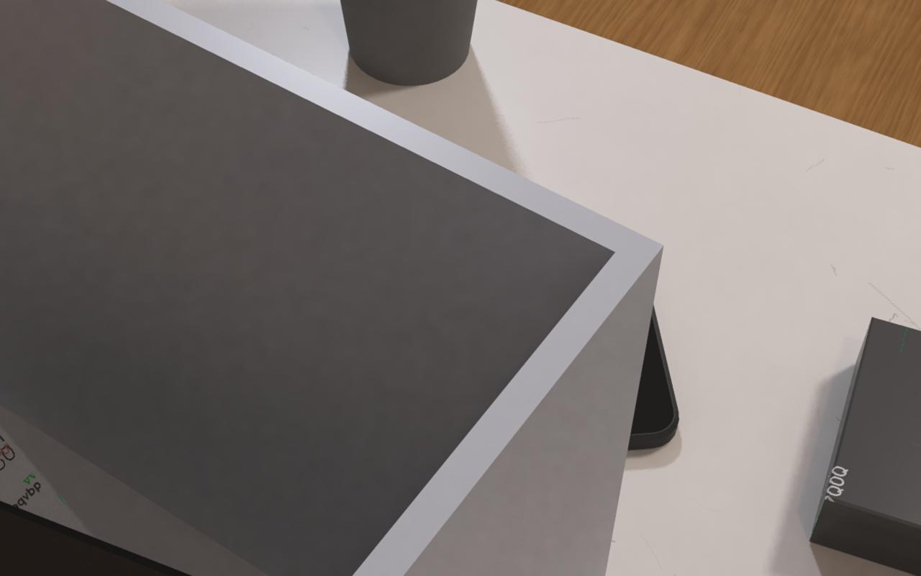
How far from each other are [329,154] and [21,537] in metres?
0.11

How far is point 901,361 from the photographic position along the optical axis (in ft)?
1.66

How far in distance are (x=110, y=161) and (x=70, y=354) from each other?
10.8cm

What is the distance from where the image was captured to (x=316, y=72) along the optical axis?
0.63 metres

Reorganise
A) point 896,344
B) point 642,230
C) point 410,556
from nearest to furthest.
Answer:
point 410,556
point 896,344
point 642,230

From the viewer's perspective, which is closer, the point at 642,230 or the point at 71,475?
the point at 71,475

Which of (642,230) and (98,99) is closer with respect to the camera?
(98,99)

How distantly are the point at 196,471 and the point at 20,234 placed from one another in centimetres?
8.9

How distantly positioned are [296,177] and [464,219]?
1.72 inches

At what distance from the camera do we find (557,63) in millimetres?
637

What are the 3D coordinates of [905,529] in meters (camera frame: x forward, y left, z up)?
(0.470, -0.135, -0.073)

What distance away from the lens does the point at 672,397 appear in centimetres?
51.9

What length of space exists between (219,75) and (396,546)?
119 millimetres

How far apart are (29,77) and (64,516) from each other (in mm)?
120

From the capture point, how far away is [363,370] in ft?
1.18

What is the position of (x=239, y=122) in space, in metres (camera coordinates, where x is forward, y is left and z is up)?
(0.321, 0.046, 0.034)

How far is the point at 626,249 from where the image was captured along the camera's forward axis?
278 millimetres

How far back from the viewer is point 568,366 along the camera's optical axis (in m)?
0.26

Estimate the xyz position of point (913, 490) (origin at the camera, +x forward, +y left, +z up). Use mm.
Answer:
(475, -139, -62)

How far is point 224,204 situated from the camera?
0.35 m

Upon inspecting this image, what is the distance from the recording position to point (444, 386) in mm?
343

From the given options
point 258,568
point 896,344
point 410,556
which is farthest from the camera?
point 896,344

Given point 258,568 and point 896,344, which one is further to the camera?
point 896,344
